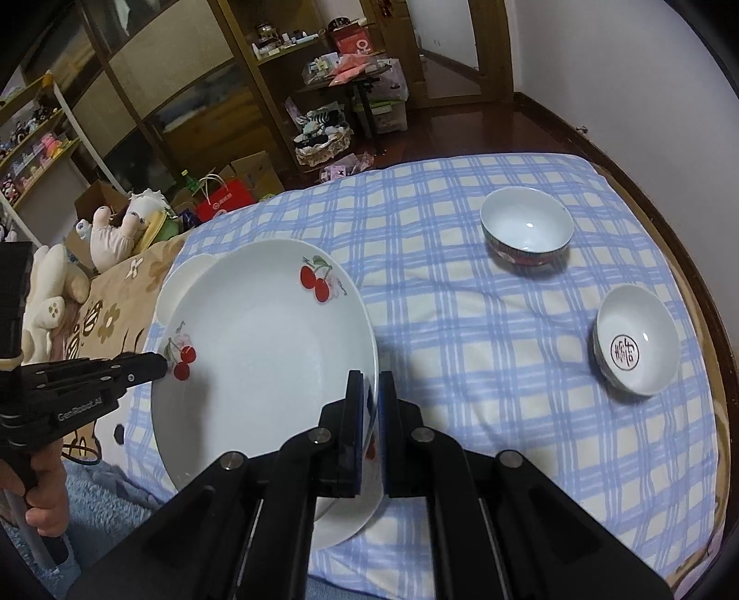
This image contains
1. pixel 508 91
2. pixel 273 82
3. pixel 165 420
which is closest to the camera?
pixel 165 420

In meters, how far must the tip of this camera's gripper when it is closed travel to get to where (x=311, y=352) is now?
0.048

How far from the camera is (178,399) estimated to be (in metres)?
0.175

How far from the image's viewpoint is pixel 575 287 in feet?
0.853

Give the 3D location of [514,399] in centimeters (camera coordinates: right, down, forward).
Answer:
(13.2, 8.5, 22.5)

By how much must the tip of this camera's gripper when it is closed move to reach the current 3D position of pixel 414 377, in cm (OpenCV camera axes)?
(4.3, 3.2, 13.5)

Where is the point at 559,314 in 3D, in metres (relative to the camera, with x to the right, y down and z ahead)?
(0.201, 0.008, 0.253)

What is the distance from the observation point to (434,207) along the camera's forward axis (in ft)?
1.256

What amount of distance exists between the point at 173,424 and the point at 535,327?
33.3 centimetres

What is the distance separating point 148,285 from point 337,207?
0.480m

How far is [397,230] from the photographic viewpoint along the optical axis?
0.382m

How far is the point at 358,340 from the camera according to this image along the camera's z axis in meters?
0.143

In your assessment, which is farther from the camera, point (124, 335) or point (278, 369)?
point (124, 335)

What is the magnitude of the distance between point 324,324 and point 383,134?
5.454 feet

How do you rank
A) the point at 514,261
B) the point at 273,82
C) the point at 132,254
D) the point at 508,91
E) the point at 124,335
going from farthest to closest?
1. the point at 508,91
2. the point at 273,82
3. the point at 132,254
4. the point at 124,335
5. the point at 514,261

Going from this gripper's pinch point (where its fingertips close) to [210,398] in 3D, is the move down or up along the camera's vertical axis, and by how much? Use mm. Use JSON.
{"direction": "down", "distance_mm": 31}

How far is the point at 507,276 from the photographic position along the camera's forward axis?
0.957 feet

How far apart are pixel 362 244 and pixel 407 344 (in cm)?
16.6

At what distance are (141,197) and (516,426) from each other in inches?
54.57

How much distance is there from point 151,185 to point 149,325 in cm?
164.9

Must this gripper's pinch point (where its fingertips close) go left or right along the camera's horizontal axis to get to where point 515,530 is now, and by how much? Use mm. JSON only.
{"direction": "right", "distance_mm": 32}

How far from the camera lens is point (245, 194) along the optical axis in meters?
1.037

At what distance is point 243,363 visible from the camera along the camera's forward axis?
7.11 inches

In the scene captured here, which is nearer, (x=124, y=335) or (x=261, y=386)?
(x=261, y=386)

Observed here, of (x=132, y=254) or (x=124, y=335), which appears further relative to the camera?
(x=132, y=254)

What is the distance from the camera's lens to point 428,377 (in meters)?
0.260

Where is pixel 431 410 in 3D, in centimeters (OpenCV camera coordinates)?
(5.8, 9.6, 24.6)
